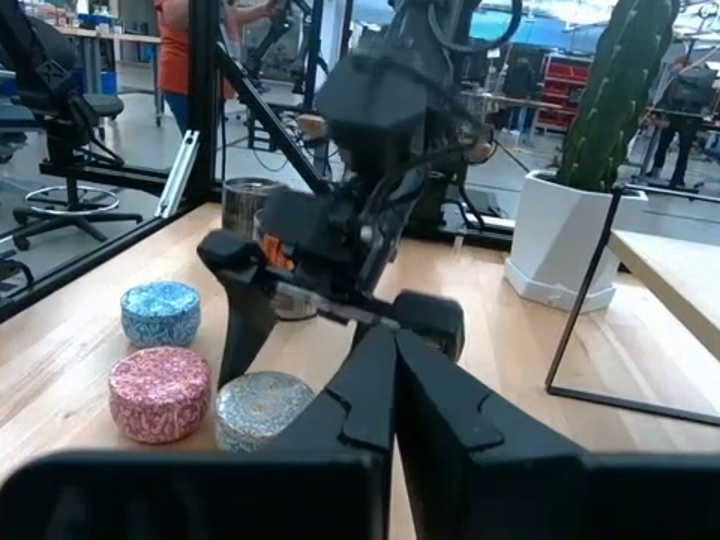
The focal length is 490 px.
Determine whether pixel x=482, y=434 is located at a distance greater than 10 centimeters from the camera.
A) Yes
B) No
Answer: B)
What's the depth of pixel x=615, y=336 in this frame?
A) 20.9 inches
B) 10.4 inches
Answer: A)
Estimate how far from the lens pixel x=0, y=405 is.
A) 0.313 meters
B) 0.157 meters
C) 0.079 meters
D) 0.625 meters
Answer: A)
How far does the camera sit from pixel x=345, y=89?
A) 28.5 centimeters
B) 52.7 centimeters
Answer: A)
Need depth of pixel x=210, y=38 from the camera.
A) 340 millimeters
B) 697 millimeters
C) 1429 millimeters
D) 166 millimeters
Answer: B)
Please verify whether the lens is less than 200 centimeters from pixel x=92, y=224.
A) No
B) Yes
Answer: A)
